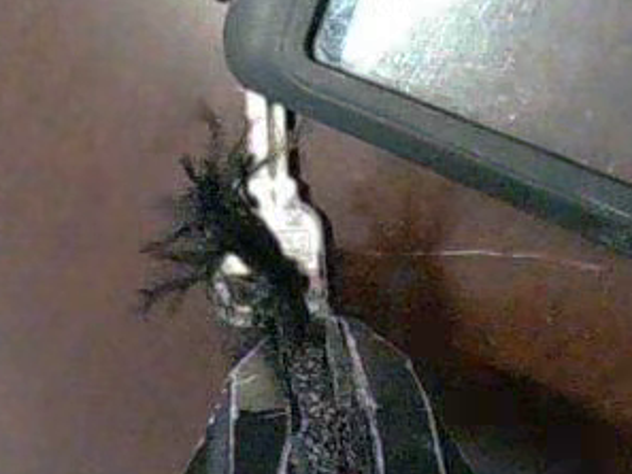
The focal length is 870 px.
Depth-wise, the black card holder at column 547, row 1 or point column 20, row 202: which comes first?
The black card holder at column 547, row 1
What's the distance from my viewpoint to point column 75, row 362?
15.7cm
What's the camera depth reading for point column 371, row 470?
7.8cm
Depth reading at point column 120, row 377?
15.0cm
